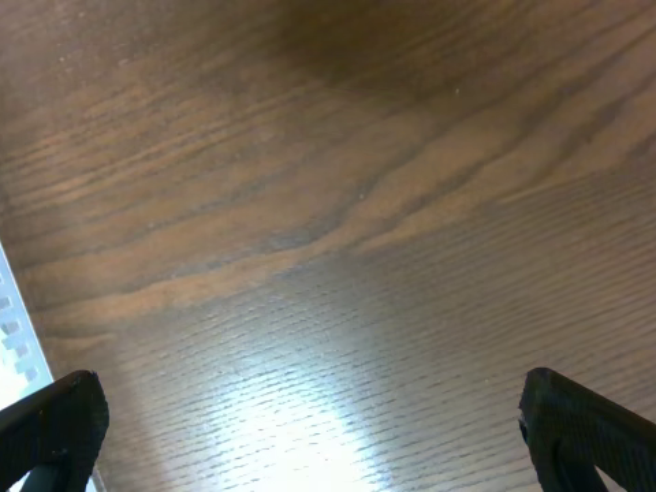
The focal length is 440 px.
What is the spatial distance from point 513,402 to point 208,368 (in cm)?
16.4

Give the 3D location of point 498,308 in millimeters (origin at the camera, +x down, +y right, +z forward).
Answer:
(32, 87, 233)

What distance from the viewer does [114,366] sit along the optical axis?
241 millimetres

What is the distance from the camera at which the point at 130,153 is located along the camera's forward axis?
22.9 centimetres

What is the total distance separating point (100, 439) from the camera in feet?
0.31

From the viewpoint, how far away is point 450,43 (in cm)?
22.0

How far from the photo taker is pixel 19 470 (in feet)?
0.23

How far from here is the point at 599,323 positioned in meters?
0.23

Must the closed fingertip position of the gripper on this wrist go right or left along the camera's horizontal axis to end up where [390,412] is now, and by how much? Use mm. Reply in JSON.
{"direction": "right", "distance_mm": 38}

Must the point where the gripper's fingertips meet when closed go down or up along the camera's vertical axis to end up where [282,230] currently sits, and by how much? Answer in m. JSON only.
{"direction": "up", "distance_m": 0.043}

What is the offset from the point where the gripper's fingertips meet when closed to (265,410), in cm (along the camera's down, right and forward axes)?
(5.6, -2.9, 14.7)

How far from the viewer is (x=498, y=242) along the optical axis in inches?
9.05

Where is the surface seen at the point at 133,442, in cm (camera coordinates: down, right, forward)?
(11.2, -11.1, 24.6)

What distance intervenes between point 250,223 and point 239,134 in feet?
0.15

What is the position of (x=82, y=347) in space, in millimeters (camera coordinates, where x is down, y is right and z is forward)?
(57, -138, 240)

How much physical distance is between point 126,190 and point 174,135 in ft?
0.13

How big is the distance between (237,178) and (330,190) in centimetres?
4.9

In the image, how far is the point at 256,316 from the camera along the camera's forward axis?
0.776ft

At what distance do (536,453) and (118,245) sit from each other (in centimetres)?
21.4

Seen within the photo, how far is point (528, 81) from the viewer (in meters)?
0.22

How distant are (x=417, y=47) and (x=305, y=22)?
2.25 inches

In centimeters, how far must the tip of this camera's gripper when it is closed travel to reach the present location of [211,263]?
15.3
